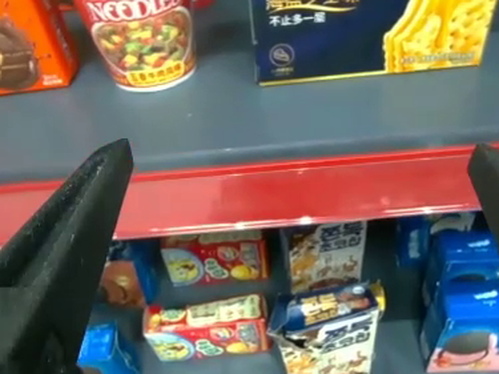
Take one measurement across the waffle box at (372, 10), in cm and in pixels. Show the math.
Real size ≈ 16.2 cm
Edge pixels: (250, 10), (493, 10)
Apparent size = 493 - 250 = 243 px
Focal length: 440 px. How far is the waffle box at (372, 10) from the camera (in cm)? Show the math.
Distance from the camera = focal length * real size / apparent size = 440 * 16.2 / 243 = 29.3 cm
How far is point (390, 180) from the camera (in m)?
0.266
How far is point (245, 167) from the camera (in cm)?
26.3
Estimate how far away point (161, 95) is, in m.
0.322
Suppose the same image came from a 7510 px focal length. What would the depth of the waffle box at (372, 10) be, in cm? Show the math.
Distance from the camera = focal length * real size / apparent size = 7510 * 16.2 / 243 = 500.7 cm
